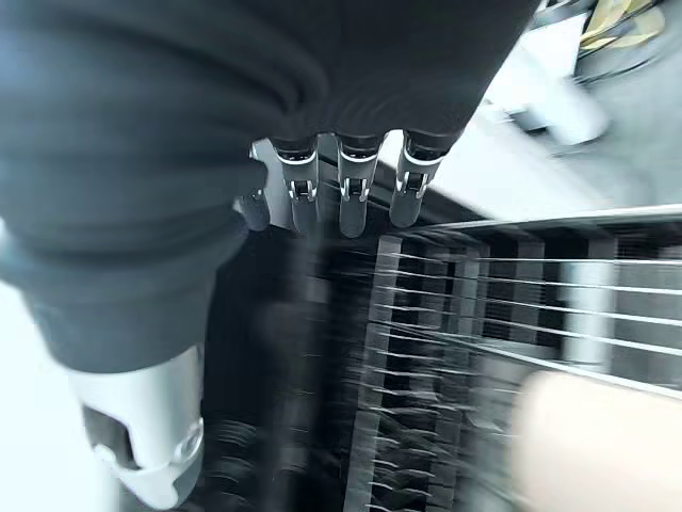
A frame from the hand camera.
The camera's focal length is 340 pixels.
Prompt: Tell me the distance from the viewpoint to the surface at 615,420.
Response: 15.3 centimetres.

Prompt: Find the distance between the surface at 567,57 and the camera.
Response: 69.0 centimetres.

Prompt: What's the distance from my viewpoint to the surface at 602,216?
Response: 21.3 centimetres.

Prompt: How far away does the surface at 64,239 sit from the point where this was shot?
Response: 4.3 centimetres.

